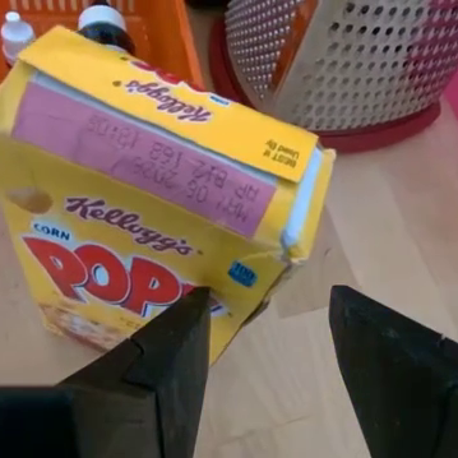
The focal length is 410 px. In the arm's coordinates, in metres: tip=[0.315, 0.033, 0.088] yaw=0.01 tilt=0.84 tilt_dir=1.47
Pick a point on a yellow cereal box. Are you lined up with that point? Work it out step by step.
Yellow cereal box: pixel (160, 185)
Where the gripper would land if lowered vertically: (268, 302)
Gap right in the picture ~ -0.029 m
Gap up in the picture ~ 0.014 m
Picture right, in the arm's axes = (cos(yaw), sin(yaw)) = (cos(0.01), sin(0.01)) = (1.000, 0.010)
Picture up, in the arm's axes = (-sin(yaw), cos(yaw)) = (-0.010, 1.000)
Move = gap right * picture right + gap up * picture up = -0.029 * (1.000, 0.010) + 0.014 * (-0.010, 1.000) = (-0.029, 0.014) m
New position = tip + move = (0.315, 0.033) + (-0.029, 0.014) = (0.286, 0.047) m
Distance to move = sqrt((-0.029)**2 + 0.014**2) = 0.032 m
Lined up (within 0.02 m)? 0.032 >= 0.02, so no
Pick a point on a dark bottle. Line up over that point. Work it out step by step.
Dark bottle: pixel (103, 27)
Where the gripper would land if lowered vertically: (268, 302)
Gap right in the picture ~ -0.072 m
Gap up in the picture ~ 0.163 m
Picture right, in the arm's axes = (cos(yaw), sin(yaw)) = (cos(0.01), sin(0.01)) = (1.000, 0.010)
Picture up, in the arm's axes = (-sin(yaw), cos(yaw)) = (-0.010, 1.000)
Move = gap right * picture right + gap up * picture up = -0.072 * (1.000, 0.010) + 0.163 * (-0.010, 1.000) = (-0.074, 0.162) m
New position = tip + move = (0.315, 0.033) + (-0.074, 0.162) = (0.241, 0.195) m
Distance to move = sqrt((-0.074)**2 + 0.162**2) = 0.178 m
Lined up before moving (within 0.02 m)? 0.178 >= 0.02, so no
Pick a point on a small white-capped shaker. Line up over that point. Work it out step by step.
Small white-capped shaker: pixel (18, 37)
Where the gripper would land if lowered vertically: (268, 302)
Gap right in the picture ~ -0.105 m
Gap up in the picture ~ 0.132 m
Picture right, in the arm's axes = (cos(yaw), sin(yaw)) = (cos(0.01), sin(0.01)) = (1.000, 0.010)
Picture up, in the arm's axes = (-sin(yaw), cos(yaw)) = (-0.010, 1.000)
Move = gap right * picture right + gap up * picture up = -0.105 * (1.000, 0.010) + 0.132 * (-0.010, 1.000) = (-0.106, 0.131) m
New position = tip + move = (0.315, 0.033) + (-0.106, 0.131) = (0.209, 0.164) m
Distance to move = sqrt((-0.106)**2 + 0.131**2) = 0.169 m
Lined up before moving (within 0.02 m)? 0.169 >= 0.02, so no
